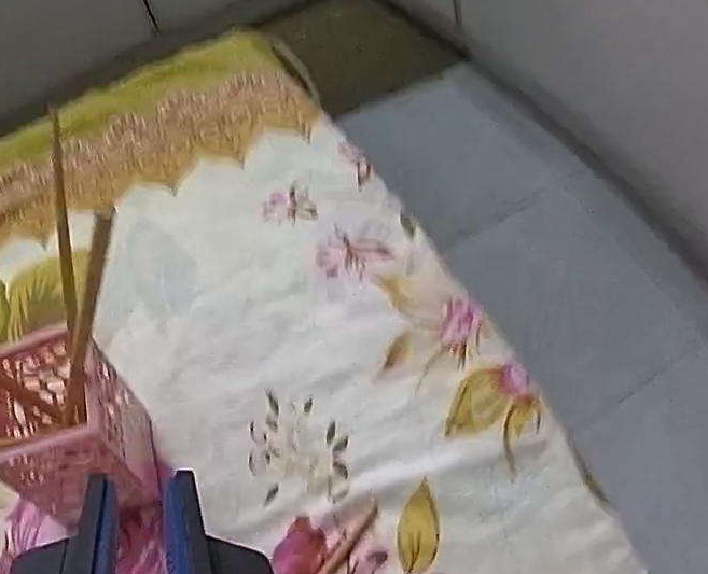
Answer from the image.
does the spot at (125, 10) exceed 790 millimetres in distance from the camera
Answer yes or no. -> yes
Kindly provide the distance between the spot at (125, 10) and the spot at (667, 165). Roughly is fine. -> Around 933 millimetres, point to point.
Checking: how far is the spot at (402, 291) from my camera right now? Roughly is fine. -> Its depth is about 440 millimetres.
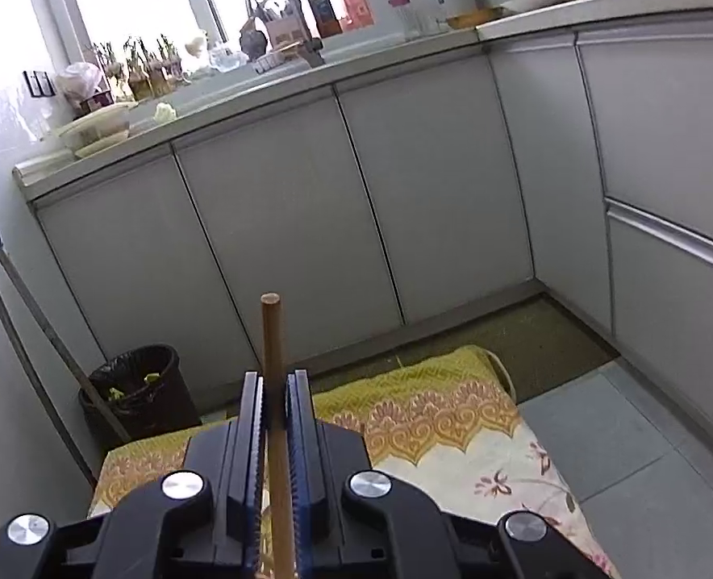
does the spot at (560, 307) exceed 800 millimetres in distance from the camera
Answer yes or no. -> yes
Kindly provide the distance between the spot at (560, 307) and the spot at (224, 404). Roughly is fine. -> Around 982 millimetres, point to point.
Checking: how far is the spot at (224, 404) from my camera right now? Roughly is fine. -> Its depth is about 1331 millimetres.
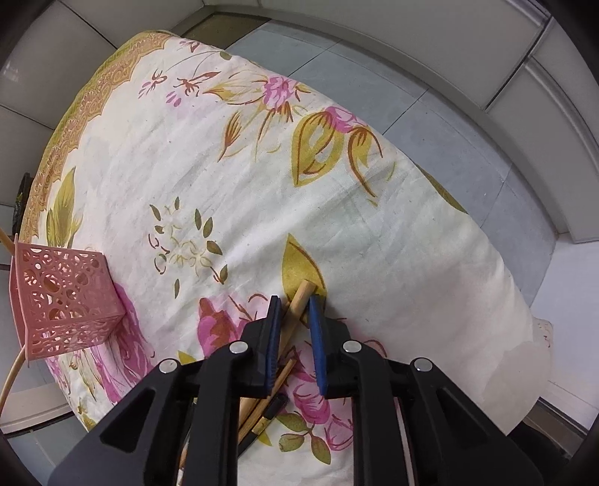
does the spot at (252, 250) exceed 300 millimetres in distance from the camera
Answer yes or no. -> no
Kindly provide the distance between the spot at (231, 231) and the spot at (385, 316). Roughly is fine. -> Around 103 millimetres, point to point.
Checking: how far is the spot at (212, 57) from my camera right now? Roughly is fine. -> Its depth is about 160 millimetres.
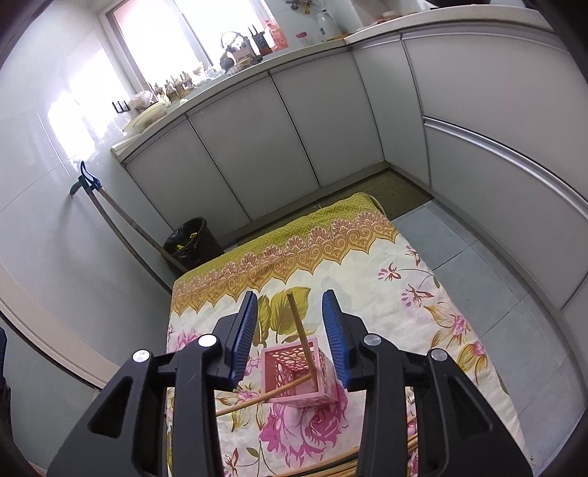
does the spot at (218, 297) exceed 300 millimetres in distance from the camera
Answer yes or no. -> yes
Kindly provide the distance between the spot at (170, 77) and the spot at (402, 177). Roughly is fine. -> Around 1624 millimetres, point to point.
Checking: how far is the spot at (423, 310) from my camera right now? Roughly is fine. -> Its depth is about 309 millimetres.
